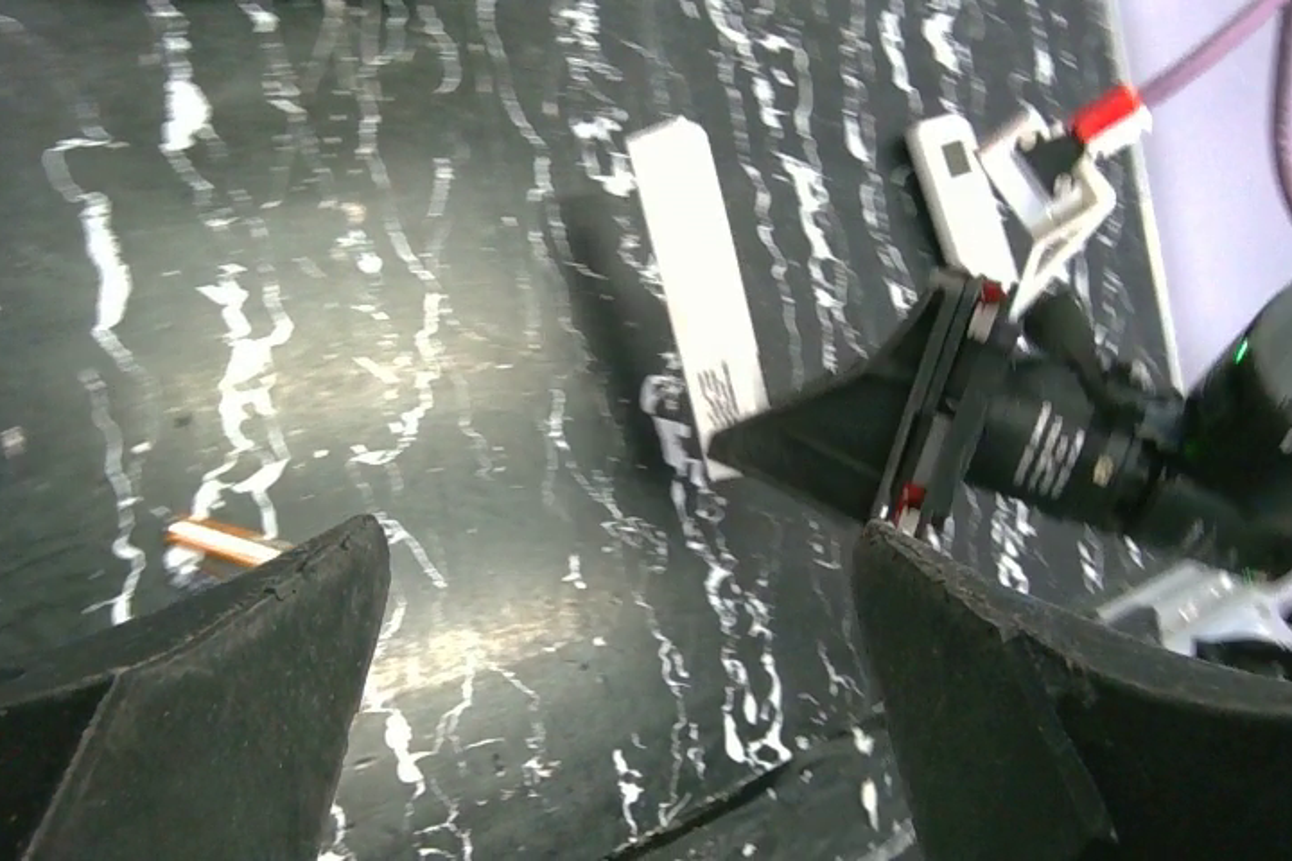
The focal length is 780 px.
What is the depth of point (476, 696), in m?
0.333
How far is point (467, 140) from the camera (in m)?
0.351
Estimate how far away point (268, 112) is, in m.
0.308
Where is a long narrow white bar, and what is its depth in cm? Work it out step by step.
Location: (673, 169)
Endpoints: (664, 291), (740, 272)
Apparent span = √((740 - 664)² + (291 - 272)²) = 78 px
True span ≈ 3.5 cm
Depth = focal length × true span / apparent span = 780 × 3.5 / 78 = 35.0 cm
